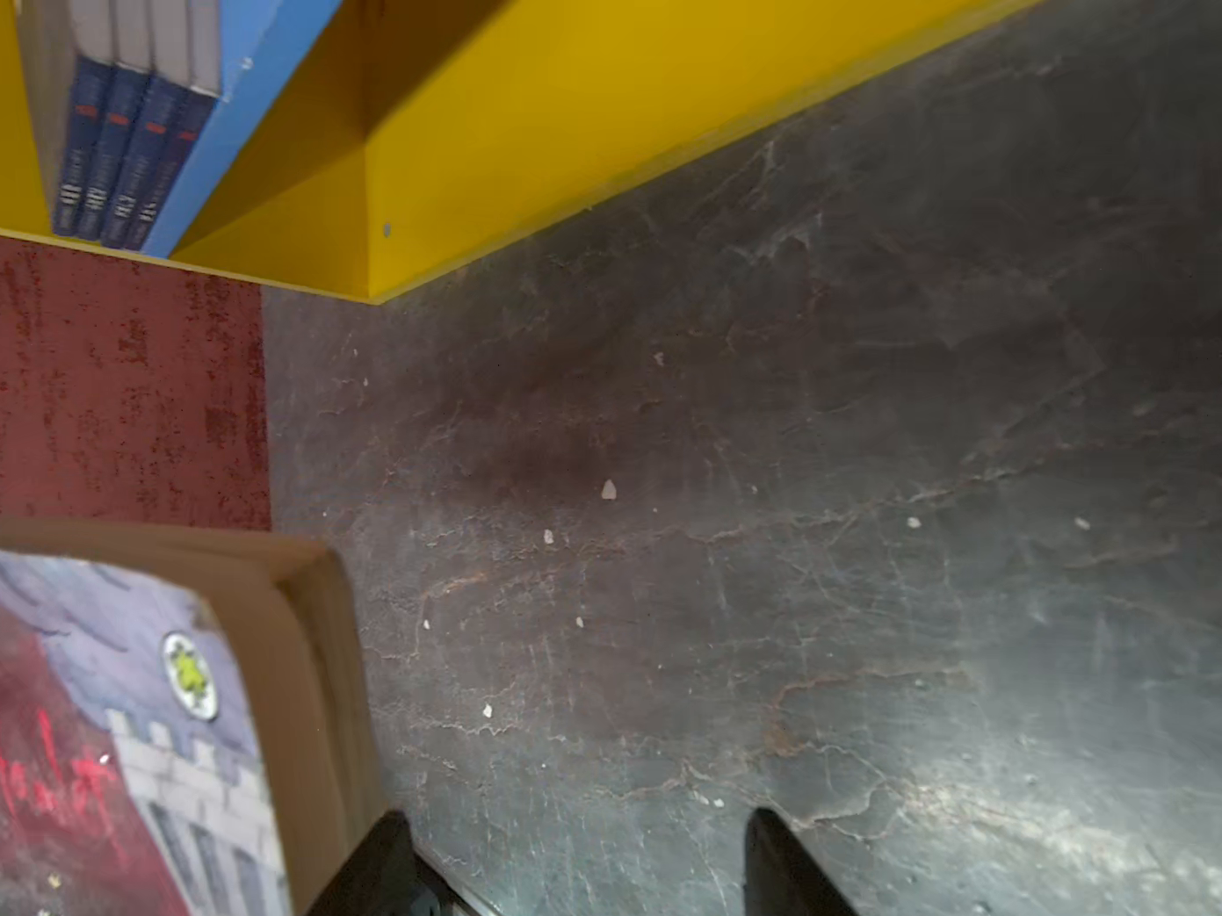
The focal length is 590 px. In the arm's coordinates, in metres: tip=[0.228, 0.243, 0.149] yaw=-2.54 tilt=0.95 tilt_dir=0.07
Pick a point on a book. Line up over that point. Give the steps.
Book: at (100, 693)
Where the gripper would land: (899, 675)
Error right in the image ≈ -0.059 m
Error up in the image ≈ 0.020 m, ignoring height (the point only appears below the landing spot because of the viewpoint)
Image right, in the arm's axes = (cos(yaw), sin(yaw)) = (cos(-2.54), sin(-2.54)) = (-0.824, -0.566)
Image up, in the arm's axes = (-sin(yaw), cos(yaw)) = (0.566, -0.824)
Move = error right × image right + error up × image up = -0.059 × (-0.824, -0.566) + 0.020 × (0.566, -0.824) = (0.060, 0.017) m
Goal = tip + move = (0.228, 0.243) + (0.060, 0.017) = (0.288, 0.260) m
Distance to move = √(0.060² + 0.017²) = 0.062 m
Lined up before moving (within 0.02 m)? 0.062 ≥ 0.02, so no
